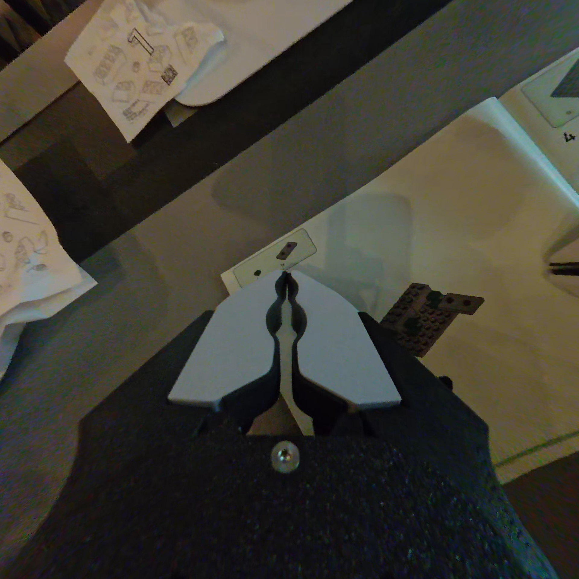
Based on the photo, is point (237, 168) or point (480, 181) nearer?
point (480, 181)

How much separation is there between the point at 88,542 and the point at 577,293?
0.20 meters

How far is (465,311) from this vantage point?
13.6 cm

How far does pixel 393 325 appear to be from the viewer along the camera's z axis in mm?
142

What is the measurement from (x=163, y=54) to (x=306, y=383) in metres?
0.24

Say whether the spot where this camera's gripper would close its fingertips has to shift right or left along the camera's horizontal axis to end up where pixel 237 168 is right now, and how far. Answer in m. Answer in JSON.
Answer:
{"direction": "left", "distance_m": 0.035}

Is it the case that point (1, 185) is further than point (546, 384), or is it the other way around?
point (1, 185)

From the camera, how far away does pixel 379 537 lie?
1.56 inches

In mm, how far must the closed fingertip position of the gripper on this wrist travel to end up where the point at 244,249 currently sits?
39

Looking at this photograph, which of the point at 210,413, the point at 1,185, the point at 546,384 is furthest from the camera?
the point at 1,185

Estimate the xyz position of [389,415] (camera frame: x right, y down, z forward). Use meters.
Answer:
(0.025, 0.032, 0.061)

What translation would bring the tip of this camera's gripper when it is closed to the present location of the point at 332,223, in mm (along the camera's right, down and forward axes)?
(28, -33, 10)

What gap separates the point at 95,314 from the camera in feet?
0.58

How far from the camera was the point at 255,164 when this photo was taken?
0.547ft

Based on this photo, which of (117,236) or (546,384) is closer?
(546,384)

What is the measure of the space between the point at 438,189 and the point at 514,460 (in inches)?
5.98

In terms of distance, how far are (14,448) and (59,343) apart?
8.2 cm

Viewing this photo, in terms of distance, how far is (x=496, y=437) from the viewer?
0.13 meters

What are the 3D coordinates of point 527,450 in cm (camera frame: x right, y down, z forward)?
(12.3, 8.3, 12.5)

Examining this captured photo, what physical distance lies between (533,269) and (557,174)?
52mm

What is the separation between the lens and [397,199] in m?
0.15

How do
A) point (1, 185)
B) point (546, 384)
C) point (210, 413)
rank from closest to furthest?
1. point (210, 413)
2. point (546, 384)
3. point (1, 185)

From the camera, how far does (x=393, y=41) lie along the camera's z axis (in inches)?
6.19

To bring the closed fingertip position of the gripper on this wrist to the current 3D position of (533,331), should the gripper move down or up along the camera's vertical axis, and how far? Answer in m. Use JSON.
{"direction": "down", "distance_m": 0.031}

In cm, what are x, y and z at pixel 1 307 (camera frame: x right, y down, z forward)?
(-16.0, 1.0, 13.4)

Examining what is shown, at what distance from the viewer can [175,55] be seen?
0.566 ft
